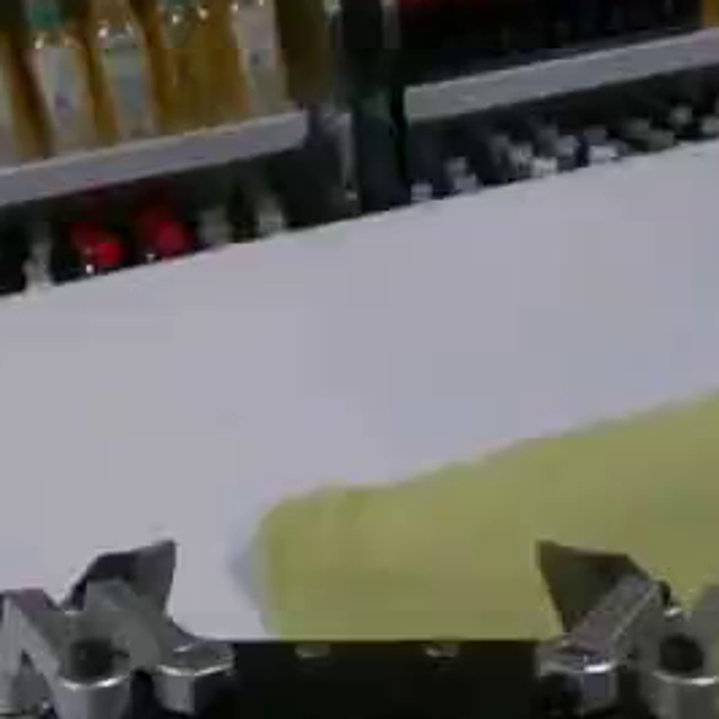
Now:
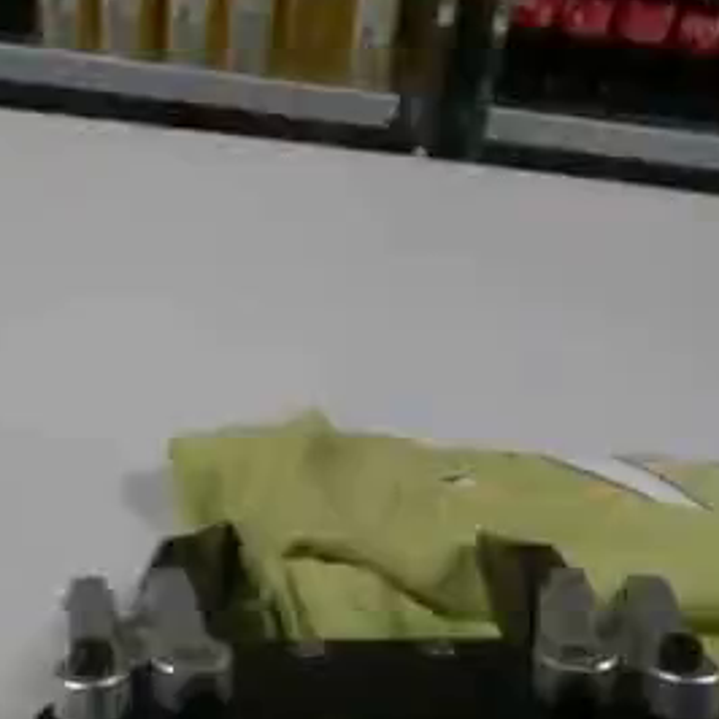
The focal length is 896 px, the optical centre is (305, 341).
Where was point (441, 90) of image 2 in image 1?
[347, 85]
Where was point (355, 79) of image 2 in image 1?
[255, 108]
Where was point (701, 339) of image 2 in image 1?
out of view
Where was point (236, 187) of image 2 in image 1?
[229, 332]
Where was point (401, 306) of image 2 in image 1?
[486, 441]
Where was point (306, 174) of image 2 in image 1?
[292, 282]
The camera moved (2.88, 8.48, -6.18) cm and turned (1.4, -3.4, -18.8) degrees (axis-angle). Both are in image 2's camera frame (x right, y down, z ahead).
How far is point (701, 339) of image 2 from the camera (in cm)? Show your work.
Same point in image 1: out of view, so can't triangulate
Depth by eye ≈ 40.9 cm
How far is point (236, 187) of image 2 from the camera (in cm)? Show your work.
Same point in image 1: (229, 332)
Lens distortion: small
Without the rotation = (229, 332) rotated by (-1.4, 3.4, 18.8) degrees = (285, 338)
Parallax in y = 338 - 187 = 151 px
Pixels from centre = 338 - 341 = -3 px
Depth = (focal length × move down - pixels from centre × move ahead) / parallax = (896 × 8.48 - (-3) × (-6.18)) / 151 = (7598.08 - 18.54) / 151 = 7579.54 / 151 = 50.2 cm
